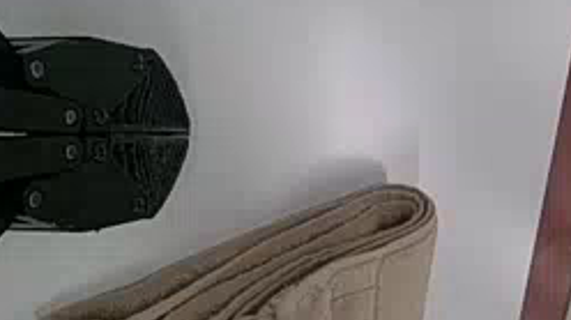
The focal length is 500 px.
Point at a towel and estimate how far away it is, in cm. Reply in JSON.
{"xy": [284, 311], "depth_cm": 26.0}
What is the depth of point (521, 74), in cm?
40.8
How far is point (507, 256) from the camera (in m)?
0.531
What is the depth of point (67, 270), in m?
0.222
